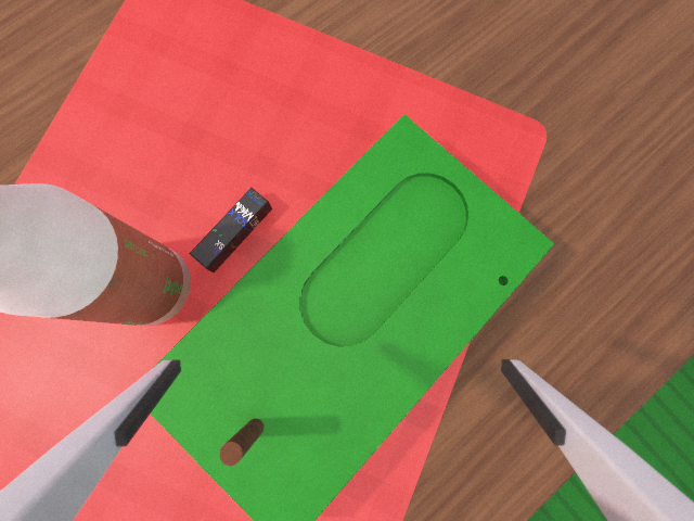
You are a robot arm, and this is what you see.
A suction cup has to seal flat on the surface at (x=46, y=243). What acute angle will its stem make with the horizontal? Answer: about 22°
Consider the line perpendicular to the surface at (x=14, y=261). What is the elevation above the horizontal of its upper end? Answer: about 22°
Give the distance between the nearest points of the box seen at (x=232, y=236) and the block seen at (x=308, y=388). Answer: about 27 millimeters
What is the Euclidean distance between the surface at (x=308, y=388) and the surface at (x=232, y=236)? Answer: about 105 millimeters
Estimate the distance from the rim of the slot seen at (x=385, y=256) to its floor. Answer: about 5 millimeters
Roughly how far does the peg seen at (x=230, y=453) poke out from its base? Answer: about 55 millimeters
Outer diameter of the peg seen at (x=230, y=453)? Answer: about 9 millimeters
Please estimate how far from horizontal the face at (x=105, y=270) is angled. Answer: about 90°
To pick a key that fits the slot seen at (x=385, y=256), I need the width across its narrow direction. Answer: about 46 millimeters
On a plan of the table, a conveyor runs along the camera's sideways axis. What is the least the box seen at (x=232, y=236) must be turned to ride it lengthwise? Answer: about 50°
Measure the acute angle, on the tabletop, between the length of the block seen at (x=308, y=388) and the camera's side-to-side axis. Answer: about 47°
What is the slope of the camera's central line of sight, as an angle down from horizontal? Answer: about 80°
